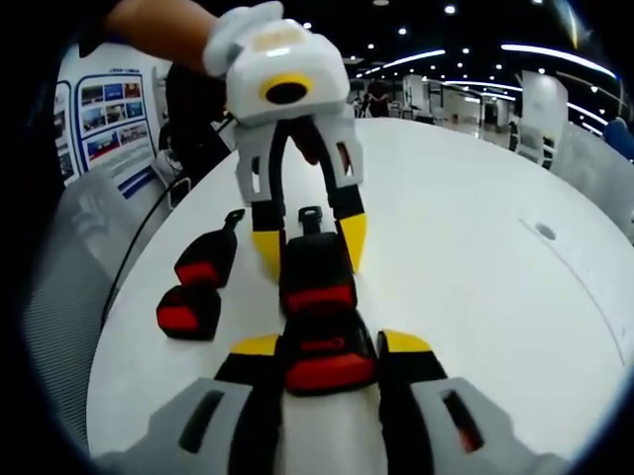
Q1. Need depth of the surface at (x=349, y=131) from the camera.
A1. 13.8cm

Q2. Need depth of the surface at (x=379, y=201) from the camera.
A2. 26.8cm

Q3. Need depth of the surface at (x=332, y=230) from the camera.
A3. 22.5cm

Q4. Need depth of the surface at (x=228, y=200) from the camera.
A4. 34.4cm

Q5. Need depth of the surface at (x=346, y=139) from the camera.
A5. 13.9cm

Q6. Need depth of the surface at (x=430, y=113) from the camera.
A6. 439.9cm

